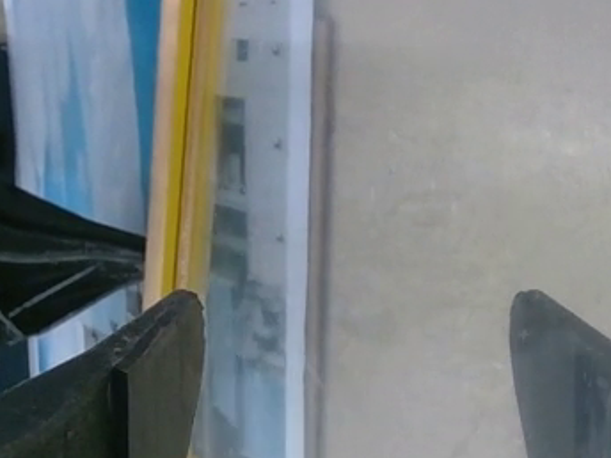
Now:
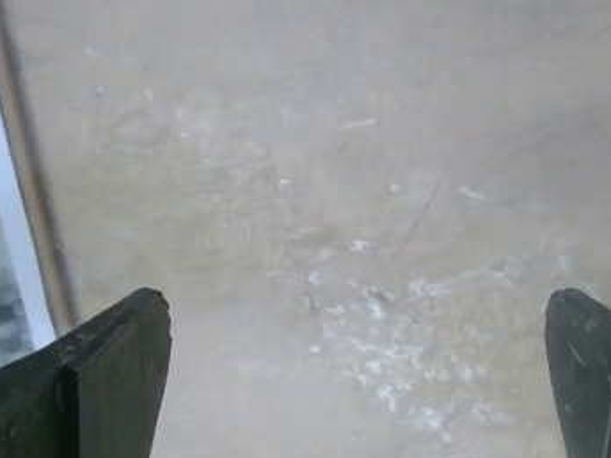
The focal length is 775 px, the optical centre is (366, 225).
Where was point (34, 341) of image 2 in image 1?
[287, 348]
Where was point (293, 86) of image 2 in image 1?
[557, 216]
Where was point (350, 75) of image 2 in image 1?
[610, 222]
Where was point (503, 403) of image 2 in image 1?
out of view
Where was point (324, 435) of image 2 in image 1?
out of view
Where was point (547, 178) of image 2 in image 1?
out of view
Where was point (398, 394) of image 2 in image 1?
out of view
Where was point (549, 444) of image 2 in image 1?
out of view
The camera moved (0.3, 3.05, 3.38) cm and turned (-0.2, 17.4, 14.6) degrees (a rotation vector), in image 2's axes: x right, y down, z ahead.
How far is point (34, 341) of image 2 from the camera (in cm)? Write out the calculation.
Same point in image 1: (287, 348)
Lens distortion: small
With the camera's turn undone = (287, 348) rotated by (0.2, -17.4, -14.6) degrees = (74, 403)
Parallax in y = 403 − 341 = 62 px
Pixels from centre = 403 − 225 = 178 px
Depth = (focal length × move down − pixels from centre × move ahead) / parallax = (775 × 3.05 − 178 × 3.38) / 62 = (2363.75 − 601.64) / 62 = 1762.11 / 62 = 28.4 cm
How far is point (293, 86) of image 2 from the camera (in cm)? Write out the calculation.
Same point in image 1: (557, 216)
Lens distortion: small
With the camera's turn undone = (557, 216) rotated by (0.2, -17.4, -14.6) degrees = (312, 197)
Parallax in y = 197 − 86 = 111 px
Pixels from centre = 197 − 225 = -28 px
Depth = (focal length × move down − pixels from centre × move ahead) / parallax = (775 × 3.05 − (-28) × 3.38) / 111 = (2363.75 − (-94.64)) / 111 = 2458.39 / 111 = 22.1 cm
